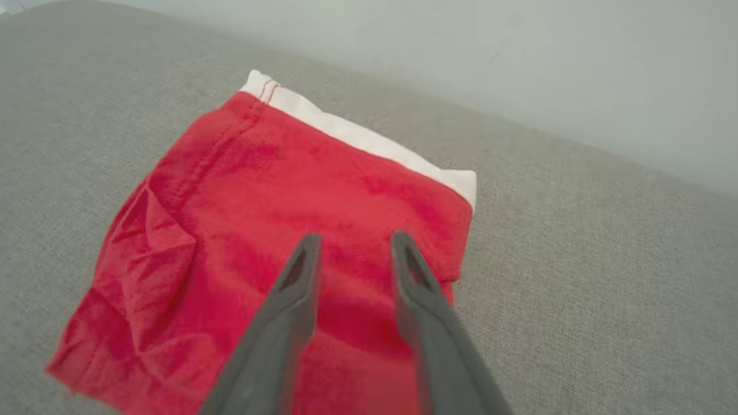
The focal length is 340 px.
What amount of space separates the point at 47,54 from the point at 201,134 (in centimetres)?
31.2

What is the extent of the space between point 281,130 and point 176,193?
6.3cm

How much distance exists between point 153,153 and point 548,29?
1.314 ft

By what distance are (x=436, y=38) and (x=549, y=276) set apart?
1.137 ft

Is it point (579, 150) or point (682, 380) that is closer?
point (682, 380)

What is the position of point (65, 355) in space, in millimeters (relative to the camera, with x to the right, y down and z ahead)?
(-129, 63, 137)

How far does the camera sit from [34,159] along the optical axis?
245 millimetres

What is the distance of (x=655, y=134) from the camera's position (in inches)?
15.59

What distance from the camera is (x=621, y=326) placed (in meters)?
0.179

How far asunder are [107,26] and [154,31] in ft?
0.211

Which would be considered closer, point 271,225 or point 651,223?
point 271,225

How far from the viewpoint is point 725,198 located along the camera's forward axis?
25.3cm

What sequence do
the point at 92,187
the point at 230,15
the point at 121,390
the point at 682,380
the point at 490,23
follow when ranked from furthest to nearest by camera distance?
the point at 230,15
the point at 490,23
the point at 92,187
the point at 682,380
the point at 121,390

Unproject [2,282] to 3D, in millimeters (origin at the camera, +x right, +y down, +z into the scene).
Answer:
(-211, 43, 186)

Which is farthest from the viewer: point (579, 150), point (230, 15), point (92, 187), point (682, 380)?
point (230, 15)

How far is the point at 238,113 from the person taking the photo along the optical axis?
19.3 centimetres

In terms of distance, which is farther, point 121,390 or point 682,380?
point 682,380

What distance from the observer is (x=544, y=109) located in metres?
0.435

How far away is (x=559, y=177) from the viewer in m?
0.253

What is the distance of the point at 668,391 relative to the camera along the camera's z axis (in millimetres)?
159

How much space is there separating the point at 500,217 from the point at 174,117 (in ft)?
0.837

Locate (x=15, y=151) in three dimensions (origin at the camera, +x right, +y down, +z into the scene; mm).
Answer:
(-265, -43, 250)

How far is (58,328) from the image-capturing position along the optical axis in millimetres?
172
